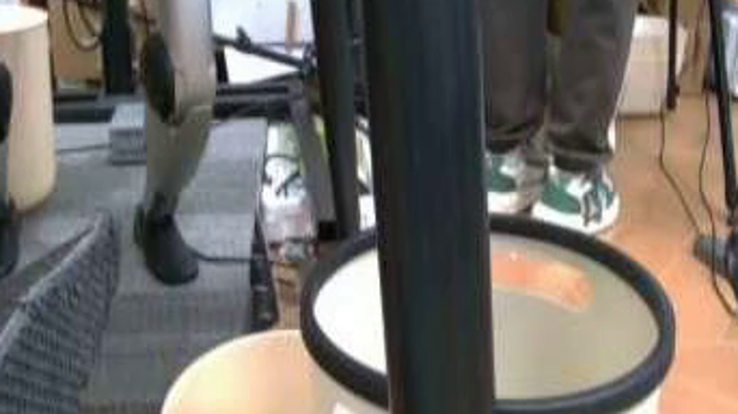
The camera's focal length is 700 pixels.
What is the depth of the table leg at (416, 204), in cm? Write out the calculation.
Actual size: about 4.4 cm
Edge pixels: (376, 207), (486, 201)
Apparent size = sqrt((486 - 376)^2 + (207 - 201)^2) = 110 px
Depth = focal length * actual size / apparent size = 700 * 4.4 / 110 = 28.0 cm
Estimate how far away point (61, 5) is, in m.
2.035
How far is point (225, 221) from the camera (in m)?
1.343
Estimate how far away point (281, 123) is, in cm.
195.7
